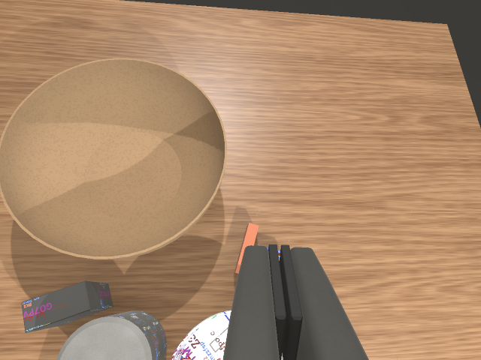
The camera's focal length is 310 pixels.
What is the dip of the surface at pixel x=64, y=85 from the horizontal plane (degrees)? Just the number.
82

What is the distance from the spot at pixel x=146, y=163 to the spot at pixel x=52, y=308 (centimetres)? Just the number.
19.8

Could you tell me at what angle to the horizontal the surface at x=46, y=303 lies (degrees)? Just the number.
0

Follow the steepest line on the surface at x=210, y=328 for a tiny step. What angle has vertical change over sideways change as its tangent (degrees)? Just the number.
0

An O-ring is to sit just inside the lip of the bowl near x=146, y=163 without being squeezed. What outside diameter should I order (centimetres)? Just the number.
22.9

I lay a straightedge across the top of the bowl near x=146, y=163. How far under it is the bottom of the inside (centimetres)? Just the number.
8.1

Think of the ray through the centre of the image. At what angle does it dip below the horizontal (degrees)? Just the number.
69

